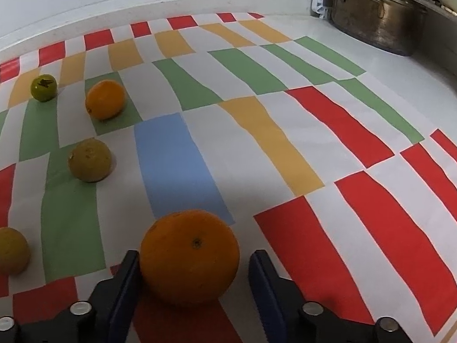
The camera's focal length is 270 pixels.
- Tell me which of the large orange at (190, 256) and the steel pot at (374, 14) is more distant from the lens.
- The steel pot.
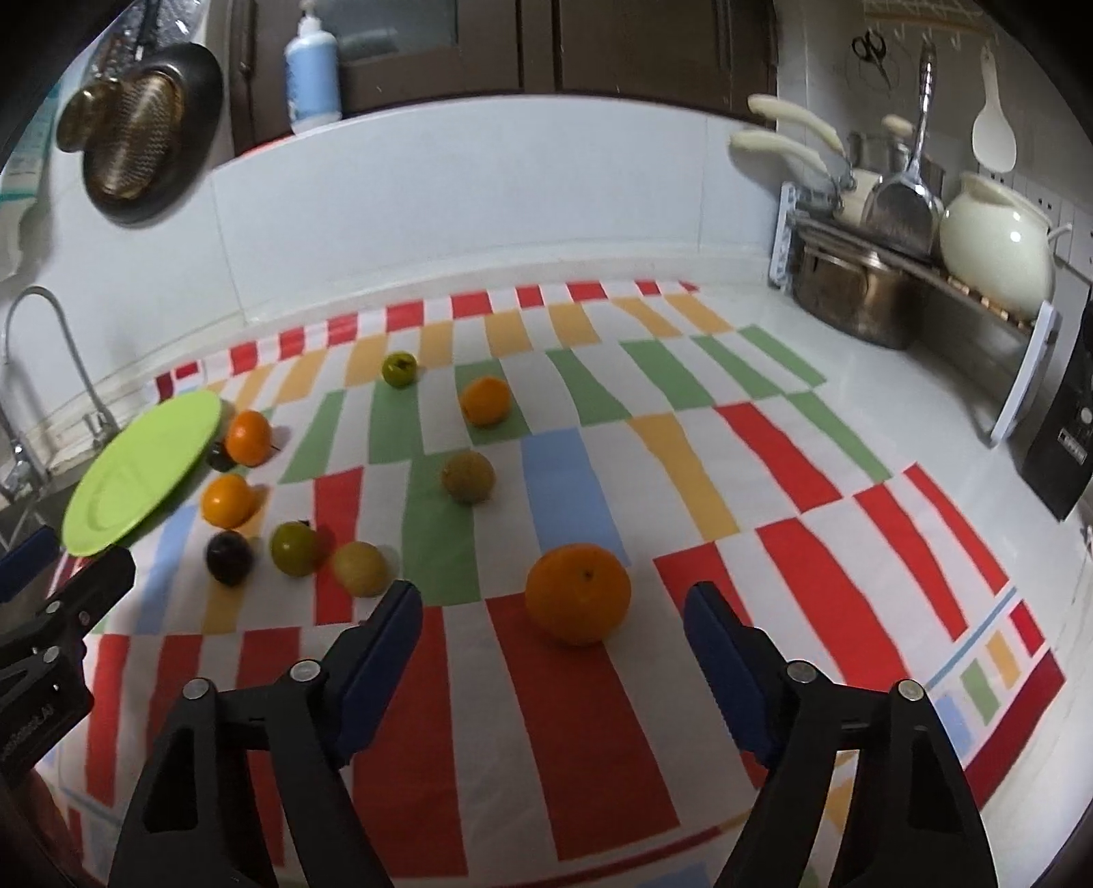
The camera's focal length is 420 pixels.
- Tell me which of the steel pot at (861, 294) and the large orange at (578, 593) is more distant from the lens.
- The steel pot.
